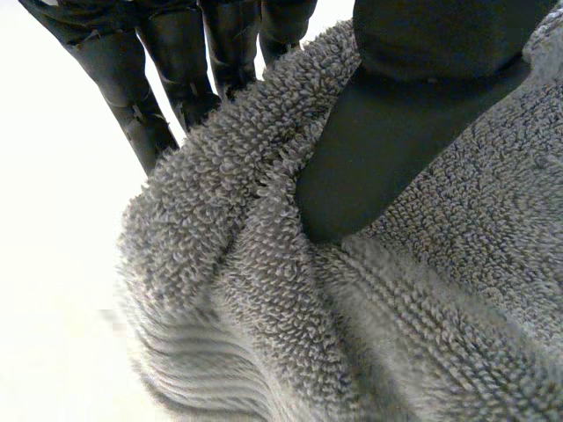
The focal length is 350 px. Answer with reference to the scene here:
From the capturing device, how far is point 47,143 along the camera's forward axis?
582 millimetres

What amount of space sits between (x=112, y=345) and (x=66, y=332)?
0.234 feet

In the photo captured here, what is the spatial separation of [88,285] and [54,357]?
111 millimetres

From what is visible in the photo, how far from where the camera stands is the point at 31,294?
527 mm

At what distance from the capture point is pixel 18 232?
547 millimetres

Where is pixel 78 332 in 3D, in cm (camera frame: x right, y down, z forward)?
(-31.2, 18.2, 52.4)

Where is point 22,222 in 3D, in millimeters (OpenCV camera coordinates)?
(-419, 14, 551)

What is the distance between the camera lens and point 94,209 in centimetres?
57.5

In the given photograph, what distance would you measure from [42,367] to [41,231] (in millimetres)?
208

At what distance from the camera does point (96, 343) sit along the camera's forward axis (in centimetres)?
52.3

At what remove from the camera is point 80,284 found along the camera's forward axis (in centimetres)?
54.3

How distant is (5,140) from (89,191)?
0.160 m

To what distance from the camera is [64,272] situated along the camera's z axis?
1.786 ft

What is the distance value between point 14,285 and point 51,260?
0.060 m

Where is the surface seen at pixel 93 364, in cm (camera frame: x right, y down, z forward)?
(-28.1, 22.4, 51.0)

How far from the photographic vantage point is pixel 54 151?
0.582 m

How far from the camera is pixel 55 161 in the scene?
0.580m
